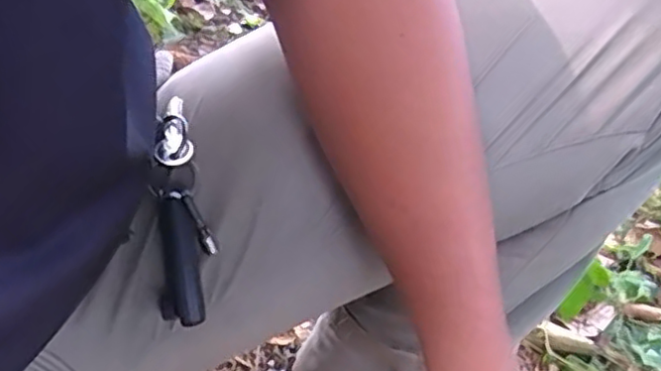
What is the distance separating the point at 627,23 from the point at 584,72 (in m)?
0.030

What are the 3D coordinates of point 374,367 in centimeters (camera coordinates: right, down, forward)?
(3.3, 13.6, 48.9)

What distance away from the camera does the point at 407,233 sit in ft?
0.978

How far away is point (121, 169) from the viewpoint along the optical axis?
278 mm

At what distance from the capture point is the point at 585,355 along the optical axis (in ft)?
2.437

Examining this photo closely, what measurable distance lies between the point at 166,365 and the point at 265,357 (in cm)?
31.4

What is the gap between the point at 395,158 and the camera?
0.290m

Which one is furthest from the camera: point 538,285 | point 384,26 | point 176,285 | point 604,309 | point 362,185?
point 604,309

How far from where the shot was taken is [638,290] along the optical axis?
852mm

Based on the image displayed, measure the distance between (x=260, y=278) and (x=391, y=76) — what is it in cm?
14.8

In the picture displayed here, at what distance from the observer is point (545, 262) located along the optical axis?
399 millimetres

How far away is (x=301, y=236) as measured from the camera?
1.198ft

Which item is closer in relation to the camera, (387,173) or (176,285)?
(387,173)

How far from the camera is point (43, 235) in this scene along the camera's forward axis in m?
0.251

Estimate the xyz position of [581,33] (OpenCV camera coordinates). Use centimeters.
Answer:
(12.5, -7.6, 32.7)

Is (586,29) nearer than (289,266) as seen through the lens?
Yes

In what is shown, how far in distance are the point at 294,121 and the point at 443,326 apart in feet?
0.438

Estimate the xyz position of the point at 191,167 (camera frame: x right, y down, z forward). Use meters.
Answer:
(-0.078, -0.010, 0.369)

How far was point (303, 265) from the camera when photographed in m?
0.370

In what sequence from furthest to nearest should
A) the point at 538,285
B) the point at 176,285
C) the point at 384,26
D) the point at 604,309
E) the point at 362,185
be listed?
1. the point at 604,309
2. the point at 538,285
3. the point at 176,285
4. the point at 362,185
5. the point at 384,26

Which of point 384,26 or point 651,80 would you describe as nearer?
point 384,26

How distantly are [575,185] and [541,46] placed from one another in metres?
0.075

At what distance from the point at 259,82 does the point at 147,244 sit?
0.357 feet
